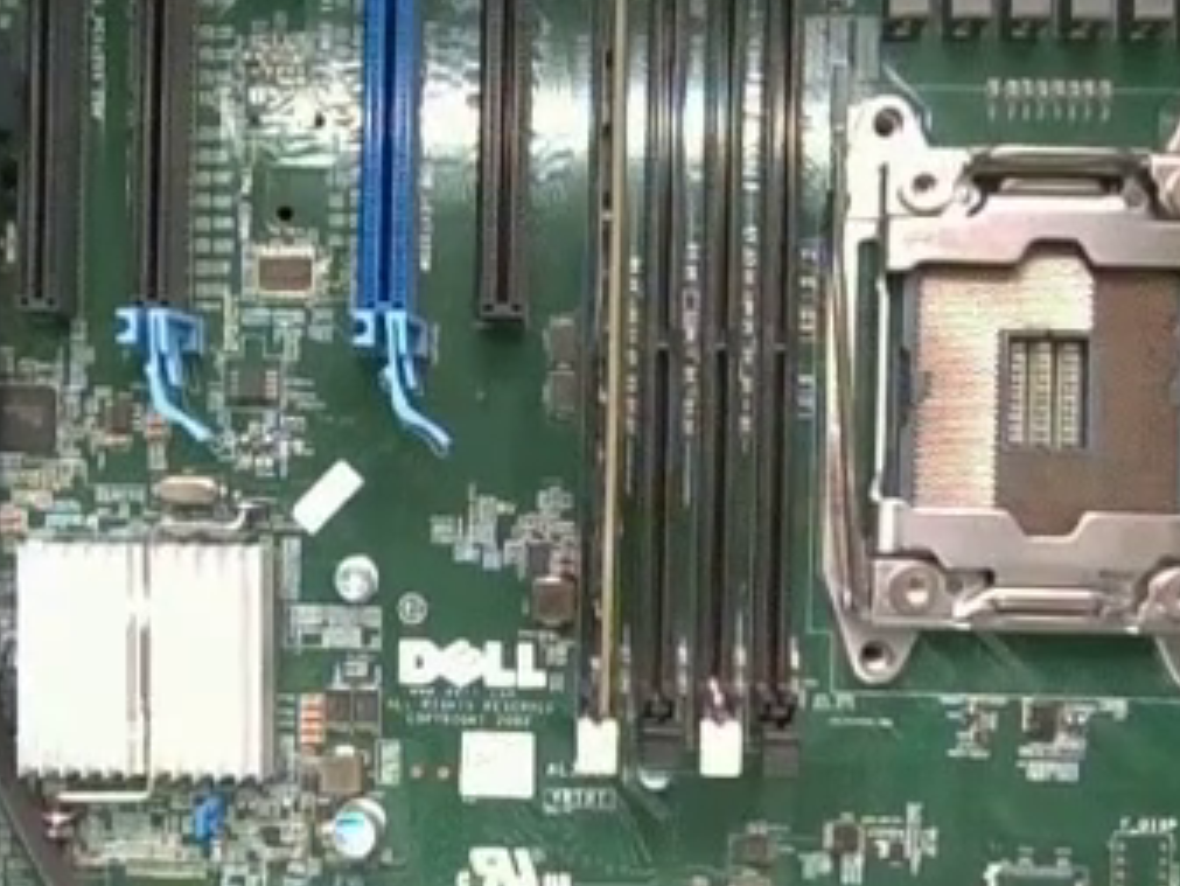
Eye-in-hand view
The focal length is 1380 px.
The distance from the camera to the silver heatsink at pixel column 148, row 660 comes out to 10 inches.
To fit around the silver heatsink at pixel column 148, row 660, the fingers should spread 2 inches.
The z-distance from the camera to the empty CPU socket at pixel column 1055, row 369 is 10 inches.
